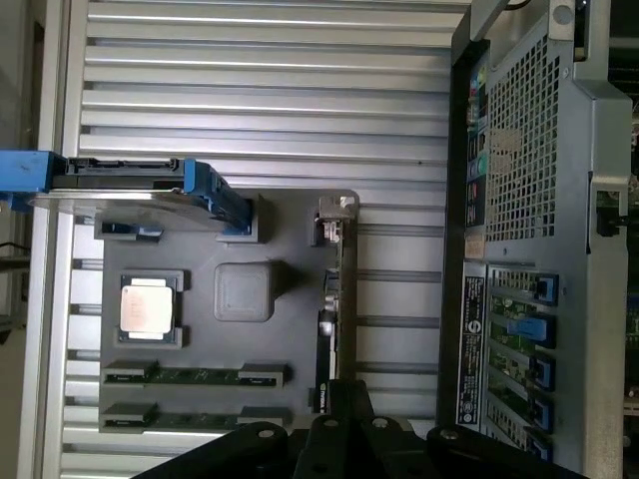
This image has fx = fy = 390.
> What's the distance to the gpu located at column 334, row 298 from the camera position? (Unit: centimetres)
26
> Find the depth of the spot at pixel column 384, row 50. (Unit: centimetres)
35
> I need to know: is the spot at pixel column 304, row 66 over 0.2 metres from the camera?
yes
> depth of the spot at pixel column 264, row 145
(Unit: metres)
0.35
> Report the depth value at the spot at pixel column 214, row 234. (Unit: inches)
13
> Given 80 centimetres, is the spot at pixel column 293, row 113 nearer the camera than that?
yes
